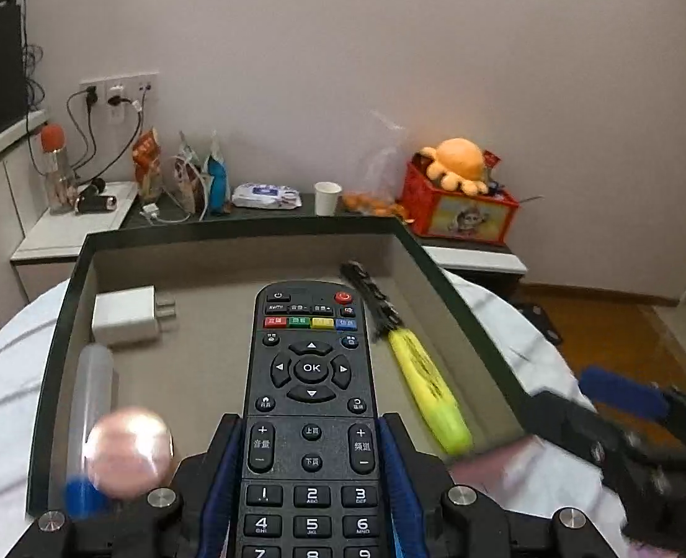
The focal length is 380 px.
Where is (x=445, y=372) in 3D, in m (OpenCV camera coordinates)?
(0.079, 0.069, 0.280)

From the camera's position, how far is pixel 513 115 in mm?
1146

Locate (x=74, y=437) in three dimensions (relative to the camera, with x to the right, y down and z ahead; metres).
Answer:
(-0.152, 0.087, 0.164)

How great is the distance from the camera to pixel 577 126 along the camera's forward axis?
1.198m

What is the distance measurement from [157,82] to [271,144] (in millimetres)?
393

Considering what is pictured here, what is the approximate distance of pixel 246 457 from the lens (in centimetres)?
9.8

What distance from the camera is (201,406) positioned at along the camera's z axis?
8.82 inches

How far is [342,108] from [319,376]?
3.526 feet

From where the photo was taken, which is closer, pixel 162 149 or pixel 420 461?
pixel 420 461

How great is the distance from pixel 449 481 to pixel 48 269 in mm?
1009

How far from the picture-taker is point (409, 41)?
3.128 feet

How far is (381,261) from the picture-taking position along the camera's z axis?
370 mm

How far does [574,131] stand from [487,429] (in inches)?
56.81

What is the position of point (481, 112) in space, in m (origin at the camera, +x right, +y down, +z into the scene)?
(0.461, -0.557, 1.126)

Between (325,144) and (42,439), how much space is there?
1094mm

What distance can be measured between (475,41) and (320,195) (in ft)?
2.320

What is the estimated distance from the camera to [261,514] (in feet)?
0.277

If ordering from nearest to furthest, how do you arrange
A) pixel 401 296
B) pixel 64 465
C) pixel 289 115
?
pixel 64 465 → pixel 401 296 → pixel 289 115

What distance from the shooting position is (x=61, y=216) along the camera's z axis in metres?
0.847

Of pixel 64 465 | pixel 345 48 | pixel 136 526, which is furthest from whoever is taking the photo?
pixel 345 48

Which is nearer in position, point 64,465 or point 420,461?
point 420,461

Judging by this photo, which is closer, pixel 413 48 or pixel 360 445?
pixel 360 445

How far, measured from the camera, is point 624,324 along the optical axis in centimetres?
178.2
